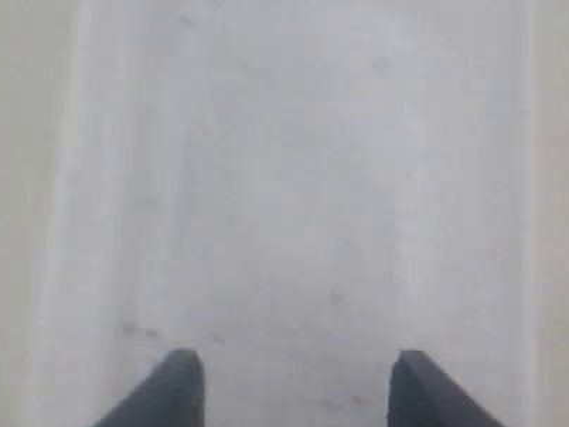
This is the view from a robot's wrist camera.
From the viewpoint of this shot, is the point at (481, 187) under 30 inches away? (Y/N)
Y
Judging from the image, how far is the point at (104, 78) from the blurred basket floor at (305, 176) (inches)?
4.3 inches
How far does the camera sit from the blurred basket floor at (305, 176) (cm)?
33.5 centimeters
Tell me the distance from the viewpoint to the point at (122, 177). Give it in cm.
33.3 centimeters
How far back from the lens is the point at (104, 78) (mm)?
346 millimeters
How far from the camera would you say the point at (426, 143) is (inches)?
13.4 inches
